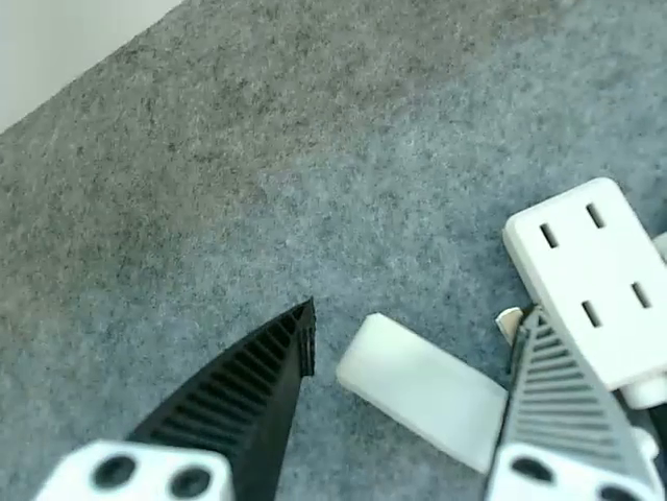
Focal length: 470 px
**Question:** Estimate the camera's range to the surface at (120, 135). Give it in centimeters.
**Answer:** I'd estimate 19 centimeters.

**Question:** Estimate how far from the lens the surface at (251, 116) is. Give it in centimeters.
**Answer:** The surface at (251, 116) sits about 18 centimeters away.

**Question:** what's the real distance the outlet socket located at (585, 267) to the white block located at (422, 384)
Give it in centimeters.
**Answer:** 5 centimeters or so.

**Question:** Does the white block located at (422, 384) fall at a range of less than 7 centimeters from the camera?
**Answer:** no

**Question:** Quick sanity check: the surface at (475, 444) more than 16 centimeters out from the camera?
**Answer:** no

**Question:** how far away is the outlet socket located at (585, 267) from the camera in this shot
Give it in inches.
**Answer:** 5 inches, roughly.

